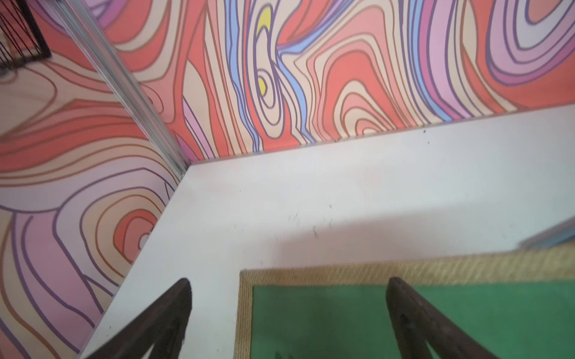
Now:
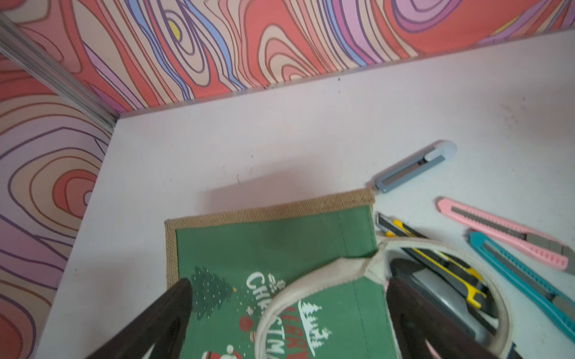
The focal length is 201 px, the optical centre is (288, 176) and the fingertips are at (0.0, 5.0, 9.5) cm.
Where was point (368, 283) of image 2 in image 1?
out of view
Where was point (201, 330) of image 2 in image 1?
out of view
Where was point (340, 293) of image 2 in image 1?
out of view
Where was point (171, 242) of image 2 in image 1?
[245, 304]
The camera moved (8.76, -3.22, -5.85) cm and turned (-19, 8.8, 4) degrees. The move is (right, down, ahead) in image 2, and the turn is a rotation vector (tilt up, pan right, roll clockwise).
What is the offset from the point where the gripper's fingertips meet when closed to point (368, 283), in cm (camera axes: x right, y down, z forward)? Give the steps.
In image 1: out of view, so can't triangulate
Depth by eye ~ 18.7 cm
Right of the camera ~ 7.5 cm
Down from the camera ~ 9.4 cm
Offset = (right, down, depth) - fingertips = (7.5, 9.4, 18.7) - (0.0, 5.0, 9.5) = (7.5, 4.4, 9.2) cm
Between the fingers? no
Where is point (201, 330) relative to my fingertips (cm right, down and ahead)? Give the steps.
In image 1: out of view, so can't triangulate
Depth by eye ~ 22.0 cm
Right of the camera ~ -9.6 cm
Down from the camera ~ 15.9 cm
Offset = (right, down, depth) - fingertips = (-9.6, 15.9, 22.0) - (0.0, 5.0, 9.5) = (-9.6, 10.9, 12.5) cm
Between the fingers? no
